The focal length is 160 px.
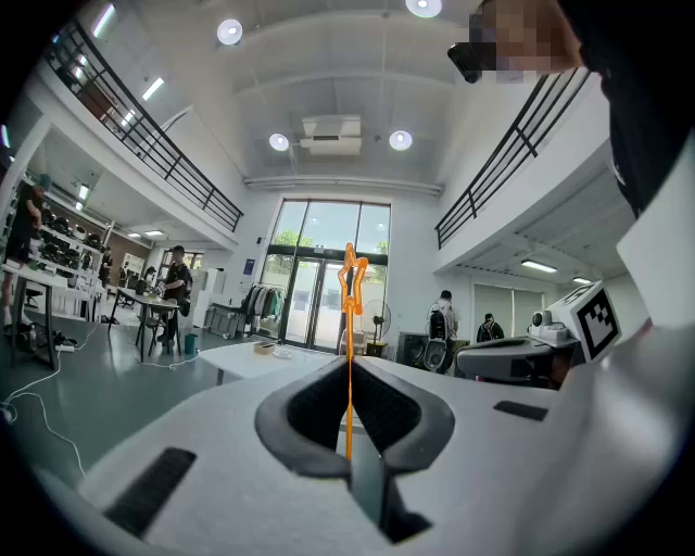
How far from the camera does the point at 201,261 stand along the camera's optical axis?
14.957 feet

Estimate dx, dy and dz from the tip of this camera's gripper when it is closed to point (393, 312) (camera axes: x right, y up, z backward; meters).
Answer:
(1.146, -0.856, -3.923)

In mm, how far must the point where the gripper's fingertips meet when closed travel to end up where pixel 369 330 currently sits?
3997

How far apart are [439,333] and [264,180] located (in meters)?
6.38

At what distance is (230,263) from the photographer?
14.561 feet

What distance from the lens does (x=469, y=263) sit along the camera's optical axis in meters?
3.80

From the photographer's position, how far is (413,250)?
438.0cm

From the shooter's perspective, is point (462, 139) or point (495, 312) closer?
point (462, 139)

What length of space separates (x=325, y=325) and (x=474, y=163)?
5244 mm

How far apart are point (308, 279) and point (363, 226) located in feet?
7.51

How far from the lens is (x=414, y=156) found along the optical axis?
423.0cm

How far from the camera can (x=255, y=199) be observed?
5.02m

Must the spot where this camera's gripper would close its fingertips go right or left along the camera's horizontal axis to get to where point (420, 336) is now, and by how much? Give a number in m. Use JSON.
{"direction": "right", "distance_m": 1.514}

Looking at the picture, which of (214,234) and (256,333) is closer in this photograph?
(214,234)

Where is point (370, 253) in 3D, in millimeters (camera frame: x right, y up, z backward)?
(648, 659, -4639)

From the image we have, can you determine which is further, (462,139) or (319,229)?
(319,229)

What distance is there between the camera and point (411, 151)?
4080 millimetres

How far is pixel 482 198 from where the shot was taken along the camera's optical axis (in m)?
2.46

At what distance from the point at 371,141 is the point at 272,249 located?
4443 mm

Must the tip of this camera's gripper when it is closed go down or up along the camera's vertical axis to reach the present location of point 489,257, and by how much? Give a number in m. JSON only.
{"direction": "up", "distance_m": 0.504}

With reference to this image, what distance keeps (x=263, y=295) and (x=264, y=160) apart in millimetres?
4929

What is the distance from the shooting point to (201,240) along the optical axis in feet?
14.14

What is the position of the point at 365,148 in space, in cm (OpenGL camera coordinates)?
(52.4, 391.5, -424.1)

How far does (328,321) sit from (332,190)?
13.268 ft

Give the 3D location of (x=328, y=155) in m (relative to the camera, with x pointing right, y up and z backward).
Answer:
(-0.637, 3.918, -4.600)
